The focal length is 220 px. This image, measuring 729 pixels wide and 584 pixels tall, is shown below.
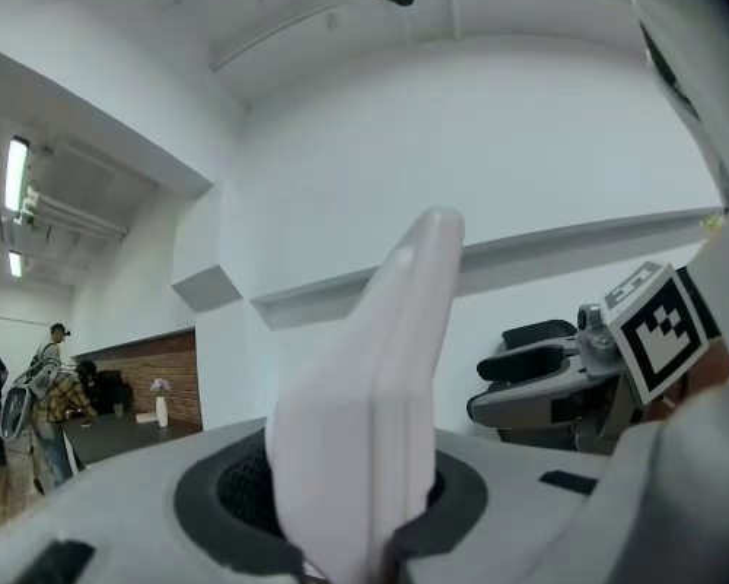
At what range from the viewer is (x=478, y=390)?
2.667ft

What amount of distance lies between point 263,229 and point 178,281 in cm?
53.3

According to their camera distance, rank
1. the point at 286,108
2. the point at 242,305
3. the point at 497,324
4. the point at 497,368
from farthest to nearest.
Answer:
the point at 286,108, the point at 242,305, the point at 497,324, the point at 497,368

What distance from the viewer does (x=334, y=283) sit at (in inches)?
38.59

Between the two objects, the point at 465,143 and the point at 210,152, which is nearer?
the point at 465,143

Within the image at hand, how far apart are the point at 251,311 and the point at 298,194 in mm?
631

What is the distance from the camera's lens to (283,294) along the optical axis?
3.265 feet

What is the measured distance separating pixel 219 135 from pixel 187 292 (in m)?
1.04

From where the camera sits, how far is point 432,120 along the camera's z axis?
3.035ft

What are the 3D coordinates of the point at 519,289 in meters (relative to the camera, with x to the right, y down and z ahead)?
(0.649, -0.015, 0.850)

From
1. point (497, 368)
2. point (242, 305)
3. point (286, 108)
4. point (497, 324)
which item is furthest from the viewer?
point (286, 108)

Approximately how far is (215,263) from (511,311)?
1284 mm

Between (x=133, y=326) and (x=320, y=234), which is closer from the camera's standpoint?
(x=320, y=234)

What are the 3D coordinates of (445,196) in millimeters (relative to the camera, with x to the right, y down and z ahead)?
(326, -376, 835)

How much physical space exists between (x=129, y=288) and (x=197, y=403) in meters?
1.55

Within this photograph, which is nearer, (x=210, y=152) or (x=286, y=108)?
(x=210, y=152)

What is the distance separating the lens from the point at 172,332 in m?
1.19

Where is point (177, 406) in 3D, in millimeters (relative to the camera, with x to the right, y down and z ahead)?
(-1437, 903, 1202)

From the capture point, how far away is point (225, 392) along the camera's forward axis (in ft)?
2.88

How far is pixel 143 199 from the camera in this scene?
5.765 feet

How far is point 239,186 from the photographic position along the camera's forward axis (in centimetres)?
108.8

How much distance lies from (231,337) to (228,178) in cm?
87.6

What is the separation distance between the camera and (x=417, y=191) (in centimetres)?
86.9
